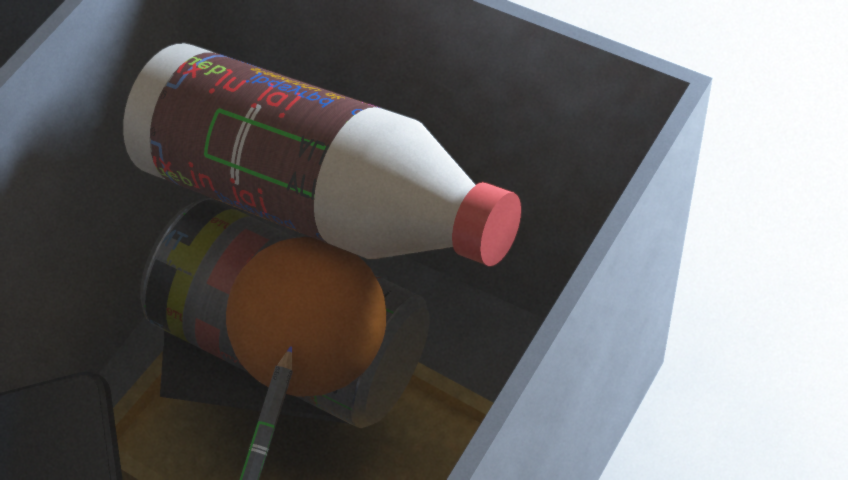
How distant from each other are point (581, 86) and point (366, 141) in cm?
10.8

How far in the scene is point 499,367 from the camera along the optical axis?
31.46 inches

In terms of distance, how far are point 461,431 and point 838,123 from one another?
0.972ft

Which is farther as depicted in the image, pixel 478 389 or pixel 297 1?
pixel 478 389

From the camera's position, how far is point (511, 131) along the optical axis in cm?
70.7

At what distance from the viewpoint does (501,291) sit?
817mm

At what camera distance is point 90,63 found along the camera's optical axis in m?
0.68

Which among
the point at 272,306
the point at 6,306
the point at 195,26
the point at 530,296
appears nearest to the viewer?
the point at 272,306

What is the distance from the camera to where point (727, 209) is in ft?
2.81

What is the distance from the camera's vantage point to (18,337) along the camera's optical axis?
72.1 centimetres

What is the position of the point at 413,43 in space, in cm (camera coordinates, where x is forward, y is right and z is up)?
(69.6, -0.5, 8.8)

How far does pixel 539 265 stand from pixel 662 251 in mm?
115

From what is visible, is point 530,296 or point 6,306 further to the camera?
point 530,296

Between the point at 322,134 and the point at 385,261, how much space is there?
23.6cm

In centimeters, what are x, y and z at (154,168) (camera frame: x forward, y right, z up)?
(66.2, -11.5, 3.1)

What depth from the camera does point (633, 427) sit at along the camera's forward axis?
77.9 centimetres

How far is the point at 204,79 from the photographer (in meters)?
0.64
